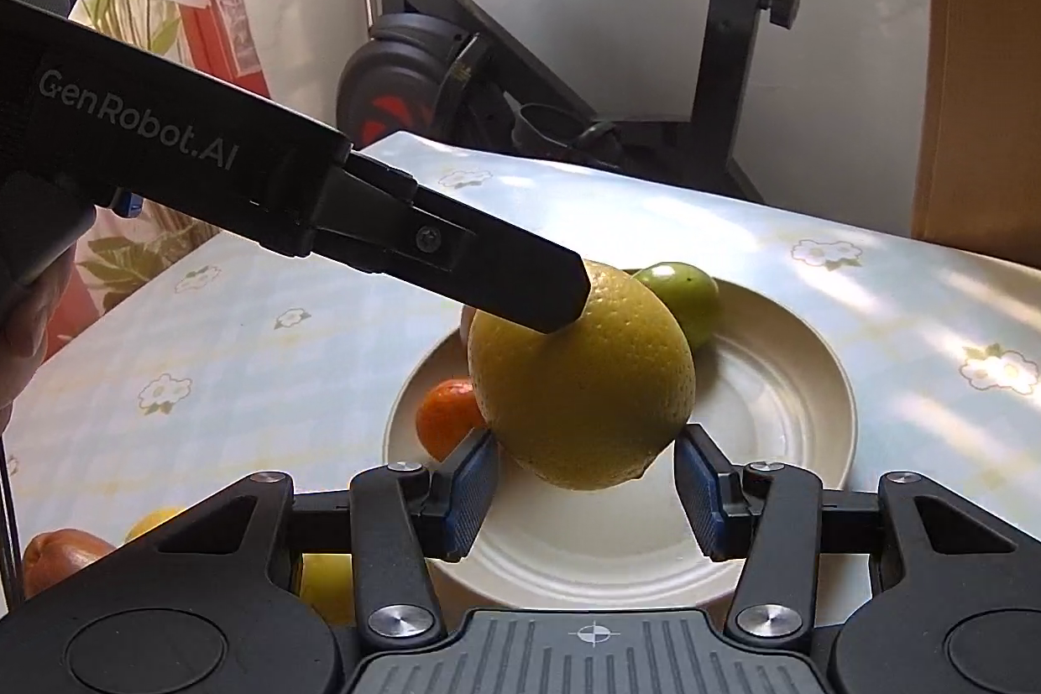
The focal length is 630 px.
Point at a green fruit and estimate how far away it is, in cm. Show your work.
Position in the image: (687, 289)
Opposite edges: (661, 262), (716, 331)
Apparent size = √((716 - 661)² + (331 - 262)²) = 88 px
Physical size ≈ 4.1 cm
Depth = focal length · physical size / apparent size = 630 · 4.1 / 88 = 29.4 cm
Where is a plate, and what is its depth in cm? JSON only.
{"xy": [771, 399], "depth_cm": 26.8}
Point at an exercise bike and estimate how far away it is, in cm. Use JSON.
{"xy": [440, 73], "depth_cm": 96.3}
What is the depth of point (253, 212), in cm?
7.9
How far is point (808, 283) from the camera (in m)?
0.348
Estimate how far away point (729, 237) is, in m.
0.398
